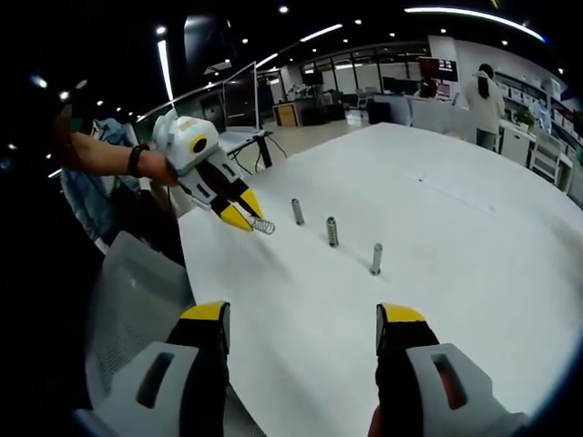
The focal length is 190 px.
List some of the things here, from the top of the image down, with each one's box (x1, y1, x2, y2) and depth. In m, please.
- black monitor: [223, 63, 260, 130]; 0.539 m
- black monitor: [302, 72, 323, 86]; 4.122 m
- black monitor: [383, 76, 419, 95]; 3.790 m
- white chair: [356, 88, 373, 109]; 4.506 m
- metal bolt: [370, 243, 383, 276]; 0.261 m

